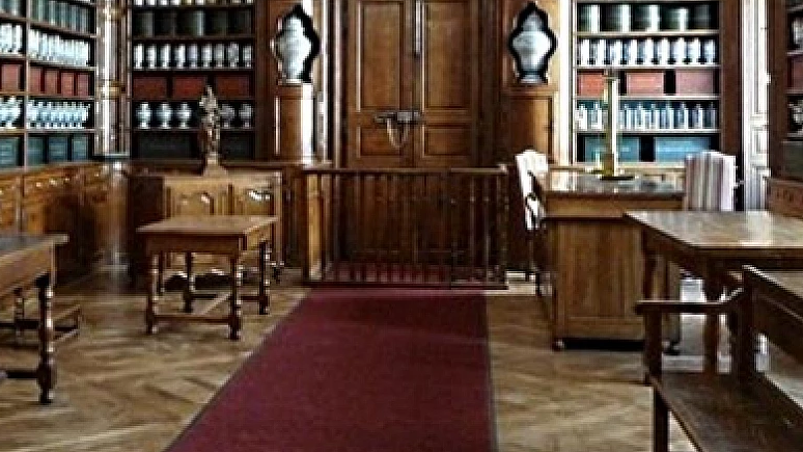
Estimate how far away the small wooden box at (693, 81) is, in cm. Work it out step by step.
Edges: (674, 83), (716, 82)
Physical size: about 32.2 cm
Apparent size = sqrt((716 - 674)^2 + (83 - 82)^2) = 42 px
Focal length: about 1090 px
Distance = focal length * physical size / apparent size = 1090 * 32.2 / 42 = 835.7 cm
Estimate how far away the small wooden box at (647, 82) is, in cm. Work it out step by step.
Edges: (624, 84), (665, 83)
Physical size: about 31.9 cm
Apparent size = sqrt((665 - 624)^2 + (84 - 83)^2) = 41 px
Distance = focal length * physical size / apparent size = 1090 * 31.9 / 41 = 848.1 cm
